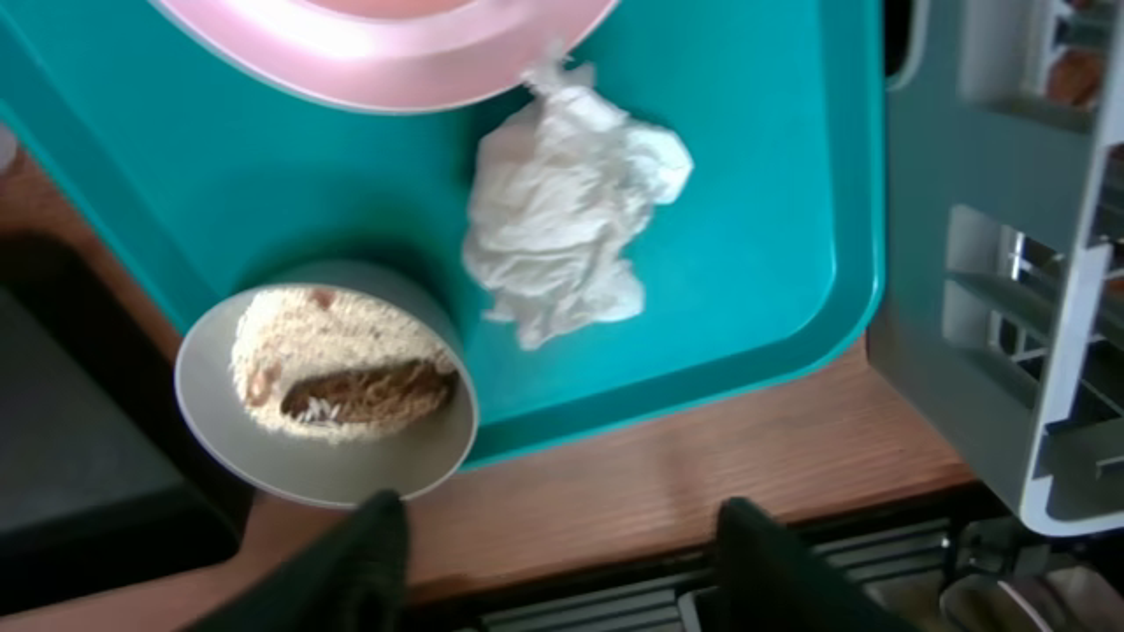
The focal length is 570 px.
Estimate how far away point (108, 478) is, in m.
0.312
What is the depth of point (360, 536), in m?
0.075
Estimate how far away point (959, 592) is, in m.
0.361
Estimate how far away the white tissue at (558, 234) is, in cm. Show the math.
Actual size ≈ 8.4 cm
Opposite edges: (520, 341), (605, 103)
Apparent size = sqrt((605 - 520)^2 + (341 - 103)^2) = 253 px
Distance from the camera = focal length * actual size / apparent size = 570 * 8.4 / 253 = 18.9 cm
